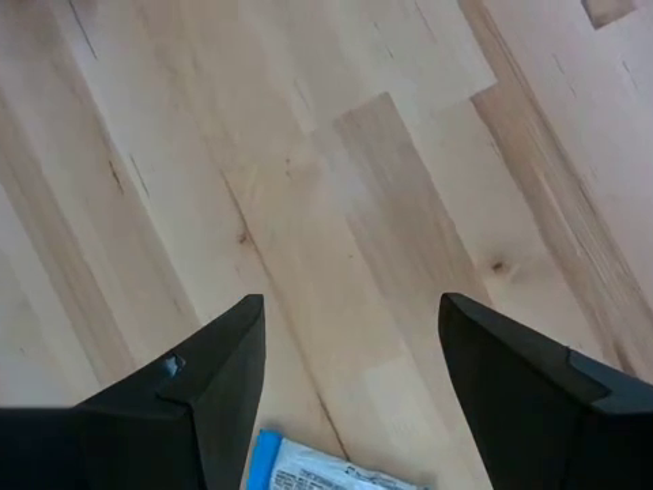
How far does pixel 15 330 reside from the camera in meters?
0.246

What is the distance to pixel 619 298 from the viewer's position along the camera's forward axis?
19.3cm

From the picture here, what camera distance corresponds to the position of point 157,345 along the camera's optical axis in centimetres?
23.3

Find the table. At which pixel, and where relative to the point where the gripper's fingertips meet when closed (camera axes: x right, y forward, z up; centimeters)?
(353, 368), offset (0.3, 10.7, -4.2)

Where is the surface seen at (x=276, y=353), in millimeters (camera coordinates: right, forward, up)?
(-25, 222, -54)

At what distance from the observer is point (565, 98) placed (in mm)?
189

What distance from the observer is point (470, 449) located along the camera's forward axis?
210 mm

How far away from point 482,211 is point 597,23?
0.091 meters

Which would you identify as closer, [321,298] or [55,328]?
[321,298]

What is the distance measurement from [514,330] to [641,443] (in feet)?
0.115

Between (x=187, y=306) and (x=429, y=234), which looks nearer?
(x=429, y=234)

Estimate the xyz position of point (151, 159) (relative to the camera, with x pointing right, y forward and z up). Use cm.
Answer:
(-8.9, 22.4, 4.3)

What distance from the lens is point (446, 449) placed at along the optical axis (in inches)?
8.33

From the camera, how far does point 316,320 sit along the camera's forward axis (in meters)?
0.217

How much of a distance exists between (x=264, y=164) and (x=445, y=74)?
0.092m

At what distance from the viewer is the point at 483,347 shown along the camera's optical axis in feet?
0.279

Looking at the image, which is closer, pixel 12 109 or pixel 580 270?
pixel 580 270
